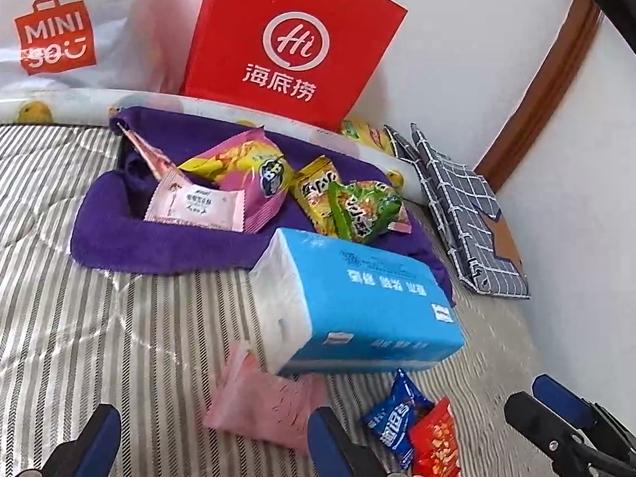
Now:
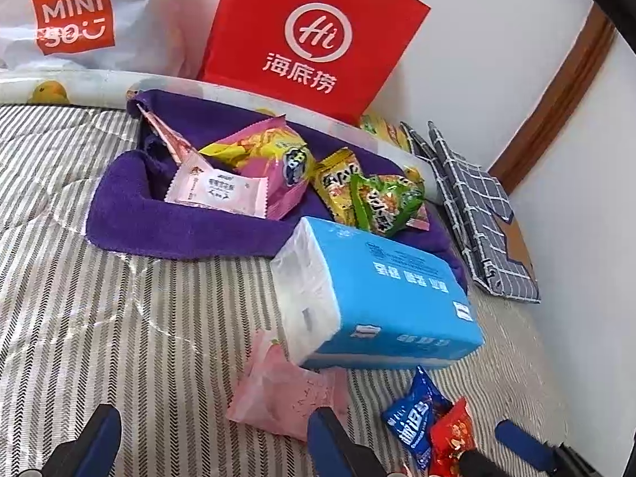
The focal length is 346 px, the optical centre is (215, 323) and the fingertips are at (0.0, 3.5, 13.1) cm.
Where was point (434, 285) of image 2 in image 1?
[411, 289]
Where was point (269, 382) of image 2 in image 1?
[244, 390]
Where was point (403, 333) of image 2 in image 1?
[378, 338]
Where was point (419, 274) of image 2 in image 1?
[395, 278]
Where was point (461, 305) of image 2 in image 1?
[440, 307]
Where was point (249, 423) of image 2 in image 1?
[227, 429]
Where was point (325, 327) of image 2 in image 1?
[299, 336]
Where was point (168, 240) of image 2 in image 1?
[148, 256]
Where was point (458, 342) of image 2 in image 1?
[437, 344]
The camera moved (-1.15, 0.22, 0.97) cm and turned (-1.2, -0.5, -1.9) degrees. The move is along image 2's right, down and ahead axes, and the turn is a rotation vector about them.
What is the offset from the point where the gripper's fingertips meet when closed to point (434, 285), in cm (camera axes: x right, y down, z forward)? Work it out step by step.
Same point in image 1: (411, 289)
Lens distortion: too large to triangulate
Depth by eye ≈ 21.3 cm
Right of the camera ≈ 15.9 cm
Down from the camera ≈ -2.7 cm
Offset = (right, down, depth) - fingertips = (15.9, -2.7, 21.3) - (0.0, 3.5, 13.1) = (15.9, -6.2, 8.2) cm
Between the fingers? no
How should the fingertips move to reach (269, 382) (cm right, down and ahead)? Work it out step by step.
Same point in image 1: (244, 390)
Lens distortion: small
Without the rotation = (244, 390) rotated by (1.2, 0.5, 1.9) degrees = (245, 384)
Disparity in x = 245 - 269 = -24 px
Pixels from centre = 245 - 215 = 30 px
Depth = (focal length · move right - pixels from centre · move ahead) / disparity = (346 · (-1.15) - 30 · 0.97) / (-24) = (-397.9 - 29.1) / (-24) = -427 / (-24) = 17.8 cm
Right of the camera = (x - centre x) · depth / focal length = (269 - 215) · 17.8 / 346 = 2.8 cm
Down from the camera = (y - centre y) · depth / focal length = (382 - 323) · 17.8 / 346 = 3.0 cm
Offset = (right, down, depth) - fingertips = (2.8, 3.0, 17.8) - (0.0, 3.5, 13.1) = (2.8, -0.5, 4.7) cm
Between the fingers? no
